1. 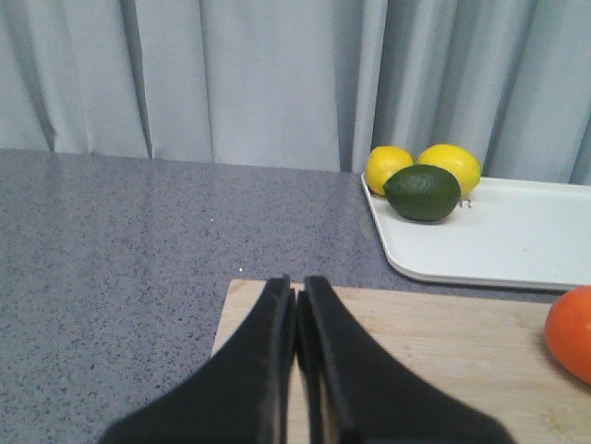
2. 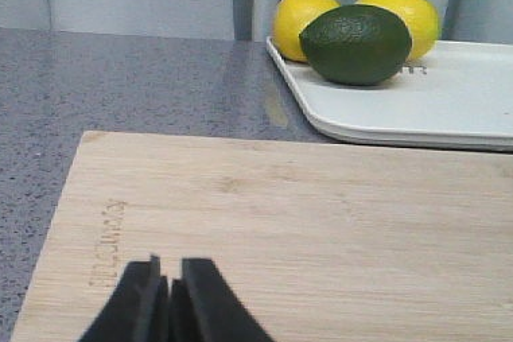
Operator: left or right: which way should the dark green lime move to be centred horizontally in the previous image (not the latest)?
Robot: left
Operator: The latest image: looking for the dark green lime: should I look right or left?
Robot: right
